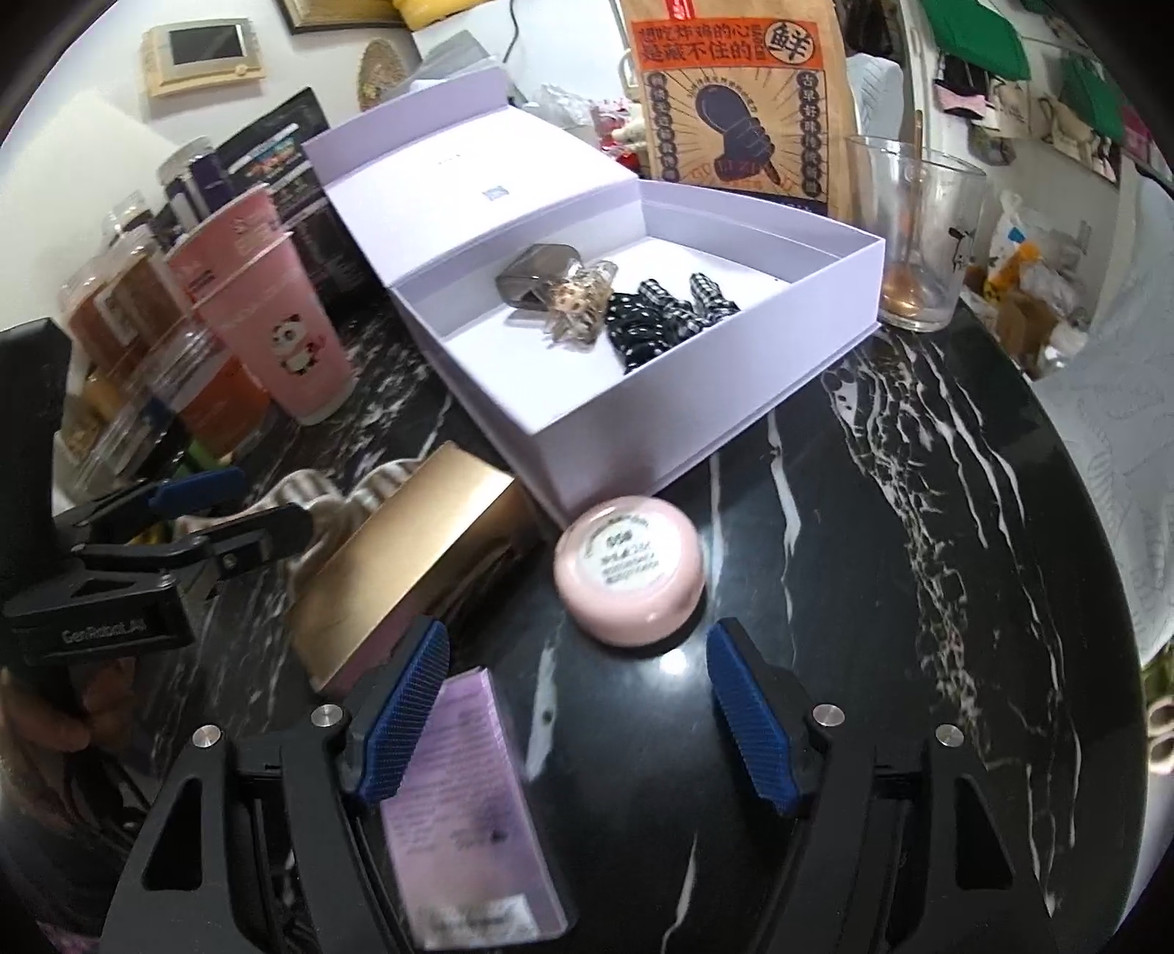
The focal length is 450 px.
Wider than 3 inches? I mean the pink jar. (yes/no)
No

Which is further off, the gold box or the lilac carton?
gold box

